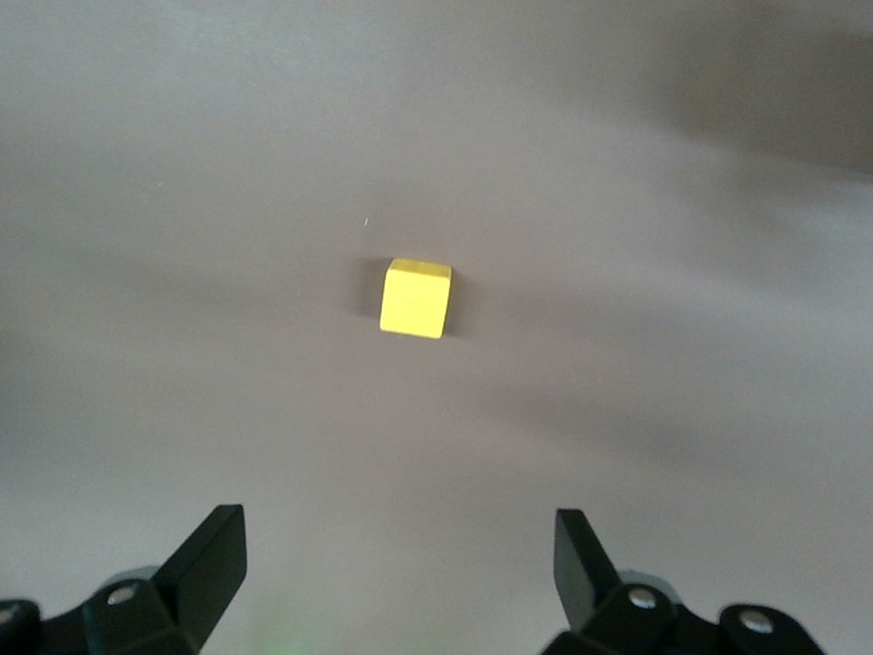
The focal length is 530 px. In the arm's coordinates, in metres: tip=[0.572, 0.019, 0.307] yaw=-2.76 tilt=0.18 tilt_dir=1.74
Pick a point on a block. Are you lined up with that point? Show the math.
Block: pixel (416, 299)
Where the gripper would land: (435, 311)
Error right in the image ≈ -0.015 m
Error up in the image ≈ 0.009 m
Image right, in the arm's axes = (cos(yaw), sin(yaw)) = (cos(-2.76), sin(-2.76)) = (-0.928, -0.372)
Image up, in the arm's axes = (-sin(yaw), cos(yaw)) = (0.372, -0.928)
Move = error right * image right + error up * image up = -0.015 * (-0.928, -0.372) + 0.009 * (0.372, -0.928) = (0.017, -0.003) m
Target = tip + move = (0.572, 0.019) + (0.017, -0.003) = (0.589, 0.016) m
Distance to move = sqrt(0.017^2 + (-0.003)^2) = 0.017 m
Lined up (within 0.02 m)? 0.017 < 0.02, so yes
